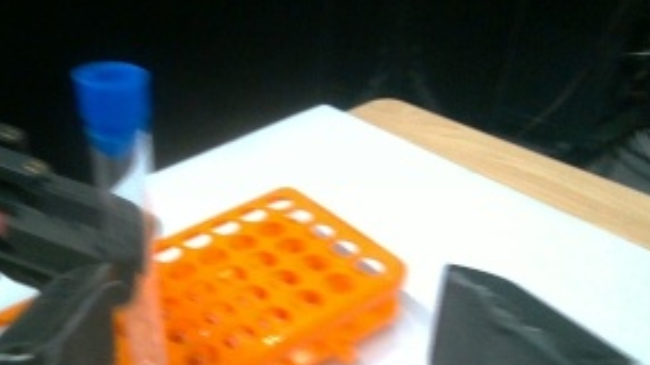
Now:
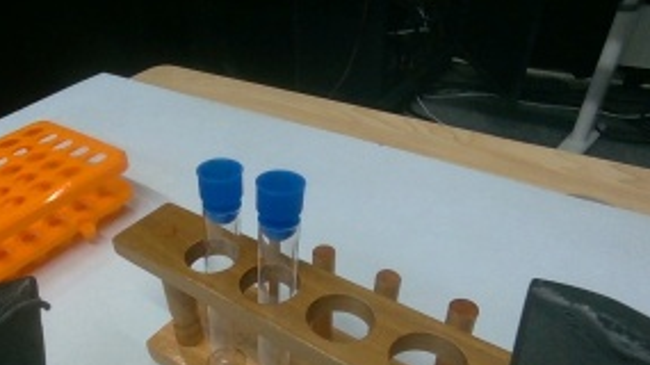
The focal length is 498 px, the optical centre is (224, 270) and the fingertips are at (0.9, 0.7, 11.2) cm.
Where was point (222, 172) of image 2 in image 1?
out of view
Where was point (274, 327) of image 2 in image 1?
out of view
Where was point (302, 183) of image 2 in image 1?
out of view
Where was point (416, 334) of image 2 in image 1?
out of view
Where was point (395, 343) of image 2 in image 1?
out of view
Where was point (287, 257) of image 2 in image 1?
out of view
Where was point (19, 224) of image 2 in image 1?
[284, 349]
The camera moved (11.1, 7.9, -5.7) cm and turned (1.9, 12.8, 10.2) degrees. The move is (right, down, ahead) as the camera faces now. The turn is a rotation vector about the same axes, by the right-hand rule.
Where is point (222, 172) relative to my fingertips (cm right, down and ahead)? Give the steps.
In image 1: out of view, so can't triangulate
Depth ≈ 17.1 cm
Right of the camera = (x − centre x) × depth ÷ focal length = (222 − 224) × 17.1 ÷ 498 = -0.1 cm
Down from the camera = (y − centre y) × depth ÷ focal length = (172 − 270) × 17.1 ÷ 498 = -3.4 cm
Offset = (right, down, depth) − fingertips = (-0.1, -3.4, 17.1) − (0.9, 0.7, 11.2) = (-1.0, -4.1, 5.9) cm
Between the fingers? no
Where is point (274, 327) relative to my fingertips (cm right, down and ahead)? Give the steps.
In image 1: out of view, so can't triangulate
Depth ≈ 16.9 cm
Right of the camera = (x − centre x) × depth ÷ focal length = (274 − 224) × 16.9 ÷ 498 = 1.7 cm
Down from the camera = (y − centre y) × depth ÷ focal length = (327 − 270) × 16.9 ÷ 498 = 1.9 cm
Offset = (right, down, depth) − fingertips = (1.7, 1.9, 16.9) − (0.9, 0.7, 11.2) = (0.8, 1.2, 5.7) cm
Between the fingers? no
